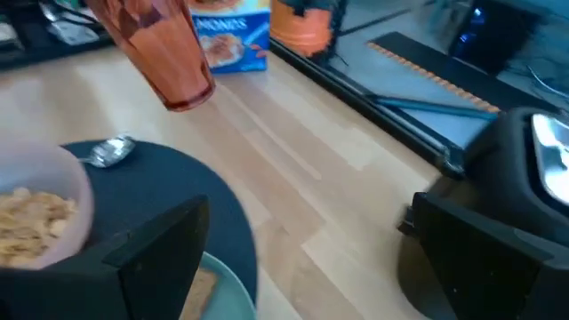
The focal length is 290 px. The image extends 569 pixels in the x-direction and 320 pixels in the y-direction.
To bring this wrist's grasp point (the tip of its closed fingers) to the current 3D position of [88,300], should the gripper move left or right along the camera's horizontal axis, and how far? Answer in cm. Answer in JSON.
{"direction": "left", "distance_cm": 4.4}

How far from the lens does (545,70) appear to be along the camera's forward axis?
2.347 m

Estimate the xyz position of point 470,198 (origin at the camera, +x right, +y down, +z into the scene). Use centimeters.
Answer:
(13.6, 3.0, 20.8)

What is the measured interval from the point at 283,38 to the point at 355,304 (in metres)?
2.060

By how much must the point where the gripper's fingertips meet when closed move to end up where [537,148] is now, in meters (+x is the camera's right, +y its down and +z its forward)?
(0.162, -0.024, 0.086)

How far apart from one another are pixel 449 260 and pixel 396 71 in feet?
7.895

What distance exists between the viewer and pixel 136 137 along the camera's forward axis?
1.351 feet

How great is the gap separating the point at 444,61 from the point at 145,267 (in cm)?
284.5

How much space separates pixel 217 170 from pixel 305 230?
5.50 inches

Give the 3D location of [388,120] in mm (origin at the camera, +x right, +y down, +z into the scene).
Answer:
(167, -58, 460)

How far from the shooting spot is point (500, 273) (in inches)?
2.80

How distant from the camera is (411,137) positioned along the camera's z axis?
437 mm

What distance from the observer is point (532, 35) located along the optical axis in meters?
2.221

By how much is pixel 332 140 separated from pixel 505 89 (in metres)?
2.435

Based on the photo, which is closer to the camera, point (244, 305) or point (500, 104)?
point (244, 305)

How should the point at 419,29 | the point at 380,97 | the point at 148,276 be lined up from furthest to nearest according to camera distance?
the point at 419,29 → the point at 380,97 → the point at 148,276

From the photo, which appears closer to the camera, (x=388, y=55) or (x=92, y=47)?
(x=92, y=47)

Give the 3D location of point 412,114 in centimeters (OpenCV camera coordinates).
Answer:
(84.4, -27.9, 188.8)

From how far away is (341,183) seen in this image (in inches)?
15.22

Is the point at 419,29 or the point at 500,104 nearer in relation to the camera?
the point at 500,104

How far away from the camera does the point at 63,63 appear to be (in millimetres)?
520

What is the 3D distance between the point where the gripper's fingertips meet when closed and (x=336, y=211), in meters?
0.258

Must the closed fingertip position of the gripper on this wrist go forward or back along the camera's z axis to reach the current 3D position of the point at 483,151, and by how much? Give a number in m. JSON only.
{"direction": "forward", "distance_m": 0.112}

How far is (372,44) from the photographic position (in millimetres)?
2527

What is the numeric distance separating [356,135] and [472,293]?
1.256 ft

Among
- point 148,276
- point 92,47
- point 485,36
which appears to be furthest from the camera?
point 485,36

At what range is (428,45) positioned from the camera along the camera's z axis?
2.603 meters
